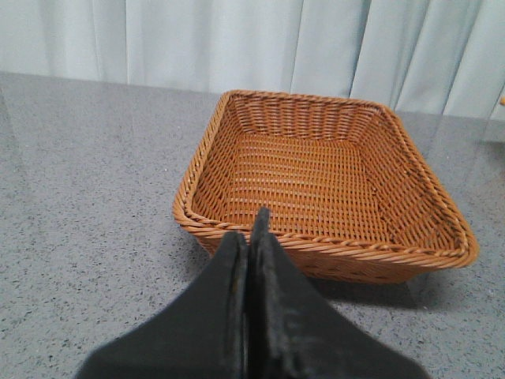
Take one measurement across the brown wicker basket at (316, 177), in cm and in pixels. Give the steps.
Actual size ≈ 24.4 cm
Edge pixels: (185, 173), (452, 200)
Size in pixels = √((452 − 185)² + (200 − 173)²) = 268 px
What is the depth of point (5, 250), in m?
0.343
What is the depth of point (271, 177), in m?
0.471
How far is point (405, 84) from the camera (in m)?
0.737
